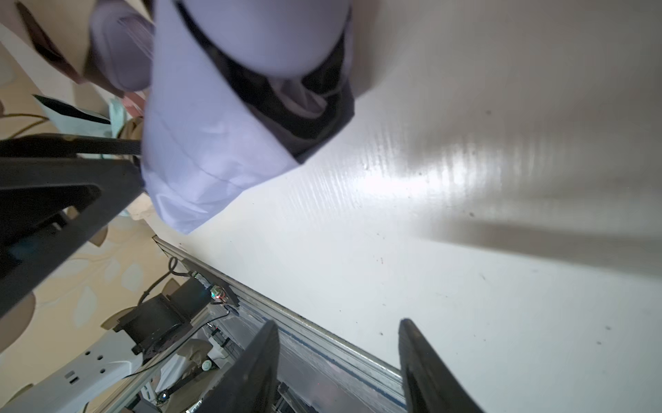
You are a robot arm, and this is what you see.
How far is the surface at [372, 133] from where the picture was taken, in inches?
3.8
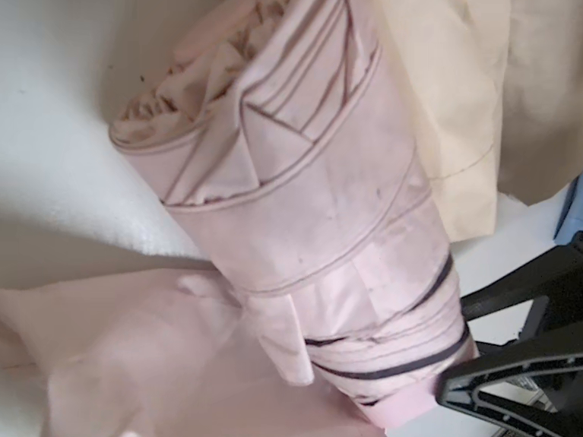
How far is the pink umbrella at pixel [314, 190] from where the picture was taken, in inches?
4.4
